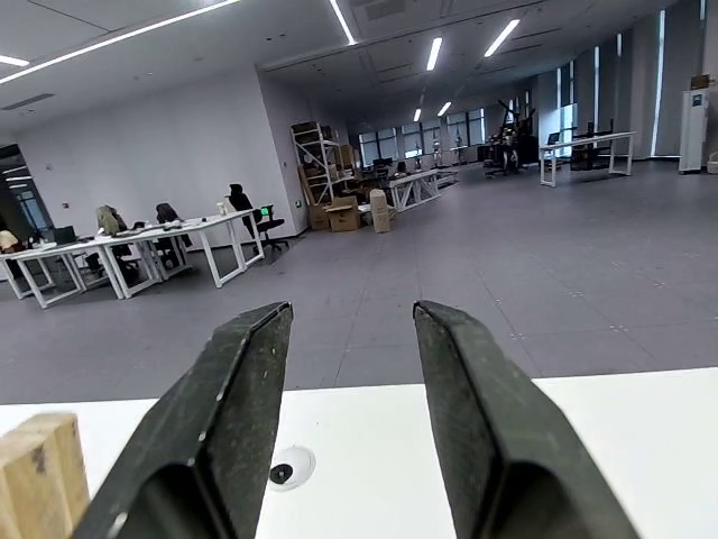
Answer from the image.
Weighing the spot at pixel (646, 417) against the spot at pixel (708, 487) for camera distance, the nearer is the spot at pixel (708, 487).
Measured from the camera, the spot at pixel (320, 495) is 34.9 cm away.
In camera coordinates, the spot at pixel (248, 331) has a depth of 7.4 cm.
Along the camera's viewing axis, the spot at pixel (656, 476) is 30.1 cm out.
In camera coordinates, the spot at pixel (230, 384) has a depth of 6.2 cm.
The spot at pixel (270, 370) appears at a camera distance of 8.1 cm.
